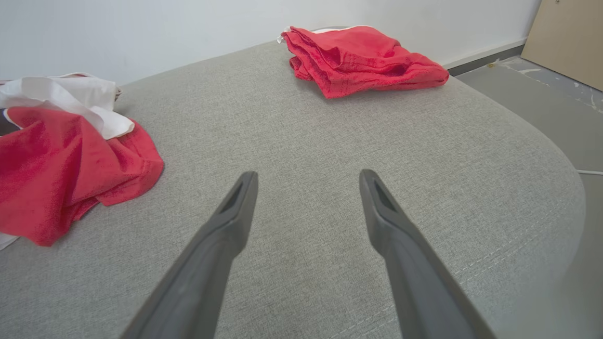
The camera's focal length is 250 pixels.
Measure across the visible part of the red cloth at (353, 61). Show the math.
True size ≈ 16.4 cm
Edge pixels: (290, 62), (431, 60)
Size in the image = √((431 − 290)² + (62 − 60)²) = 141 px
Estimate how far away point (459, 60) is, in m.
0.842
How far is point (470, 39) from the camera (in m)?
0.810
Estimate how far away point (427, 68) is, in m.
0.266
